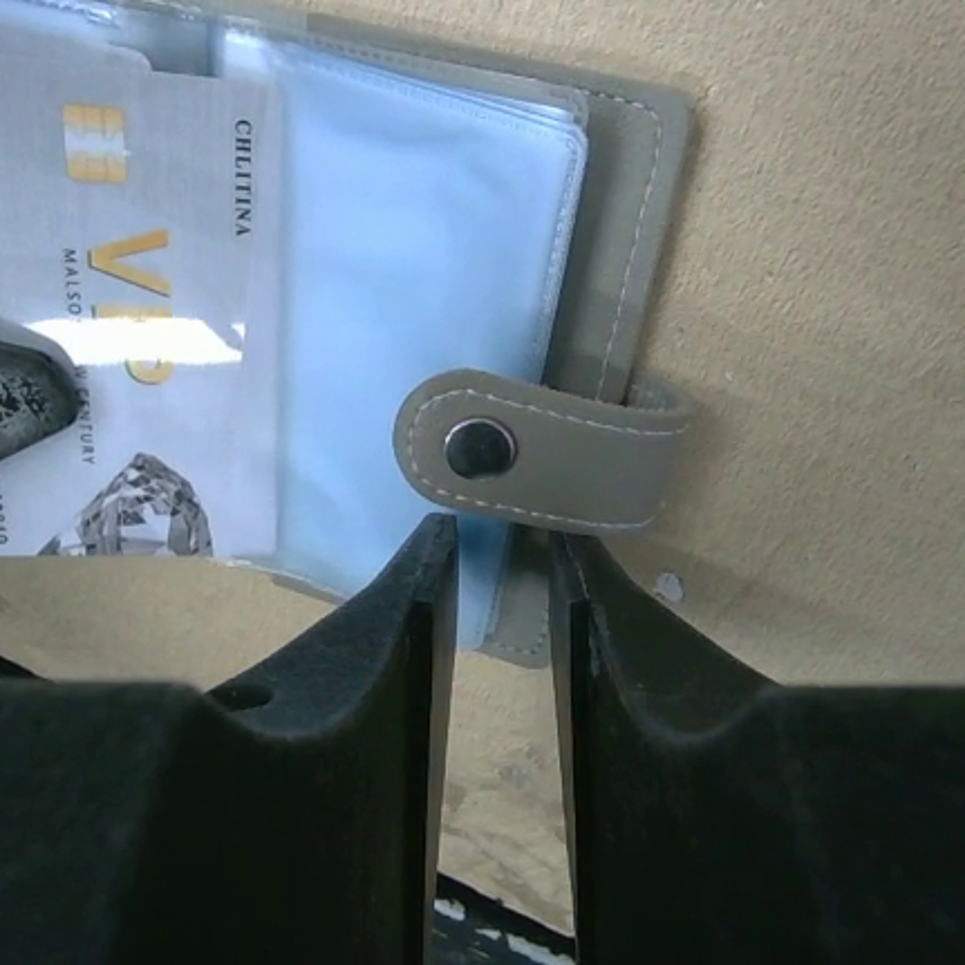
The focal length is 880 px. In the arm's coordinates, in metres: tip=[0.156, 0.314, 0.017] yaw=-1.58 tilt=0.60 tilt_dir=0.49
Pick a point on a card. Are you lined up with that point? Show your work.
Card: pixel (95, 202)
Going straight down, the gripper lands at: (506, 527)
Offset right in the picture ≈ -0.063 m
Offset up in the picture ≈ 0.054 m
Picture right, in the arm's axes = (cos(yaw), sin(yaw)) = (cos(-1.58), sin(-1.58)) = (-0.009, -1.000)
Picture up, in the arm's axes = (-sin(yaw), cos(yaw)) = (1.000, -0.009)
Move = offset right × picture right + offset up × picture up = -0.063 × (-0.009, -1.000) + 0.054 × (1.000, -0.009) = (0.055, 0.063) m
Target = tip + move = (0.156, 0.314) + (0.055, 0.063) = (0.211, 0.377) m
Distance to move = √(0.055² + 0.063²) = 0.084 m
Lined up (within 0.02 m)? 0.084 ≥ 0.02, so no
